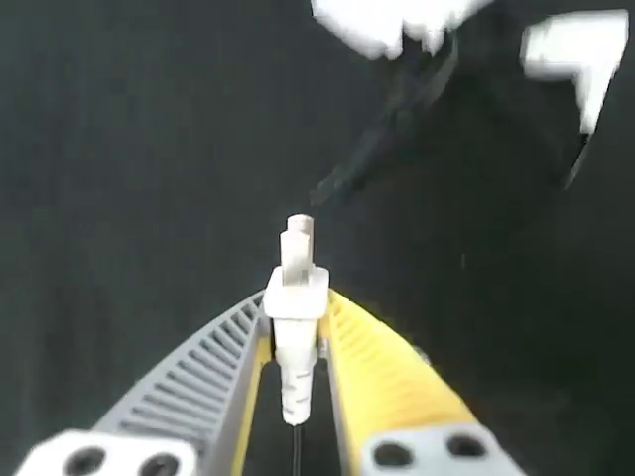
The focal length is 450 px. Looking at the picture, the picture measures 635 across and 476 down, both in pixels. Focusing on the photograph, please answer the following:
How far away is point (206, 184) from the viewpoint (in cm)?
27.2

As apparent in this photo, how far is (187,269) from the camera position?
10.71 inches

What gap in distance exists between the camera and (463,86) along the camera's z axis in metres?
0.289

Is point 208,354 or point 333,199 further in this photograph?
point 333,199

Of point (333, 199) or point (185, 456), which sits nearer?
point (185, 456)

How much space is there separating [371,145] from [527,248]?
123 millimetres

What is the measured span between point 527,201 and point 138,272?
0.249 metres

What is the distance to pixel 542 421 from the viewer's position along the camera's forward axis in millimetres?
304

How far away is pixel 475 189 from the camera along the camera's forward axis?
0.291 meters

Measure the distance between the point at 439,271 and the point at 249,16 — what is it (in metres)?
0.197

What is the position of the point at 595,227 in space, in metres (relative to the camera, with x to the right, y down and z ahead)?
(0.192, -0.004, 0.302)

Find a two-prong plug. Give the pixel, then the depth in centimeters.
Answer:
(296,282), 12.2 centimeters

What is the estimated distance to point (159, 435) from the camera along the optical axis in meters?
0.080

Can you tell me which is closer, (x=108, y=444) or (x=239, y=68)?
(x=108, y=444)

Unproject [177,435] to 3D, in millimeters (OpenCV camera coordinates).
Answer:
(-23, 36, 80)

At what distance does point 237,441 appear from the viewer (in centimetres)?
9.0

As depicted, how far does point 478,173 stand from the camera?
291 mm

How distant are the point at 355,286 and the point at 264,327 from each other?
0.171 metres
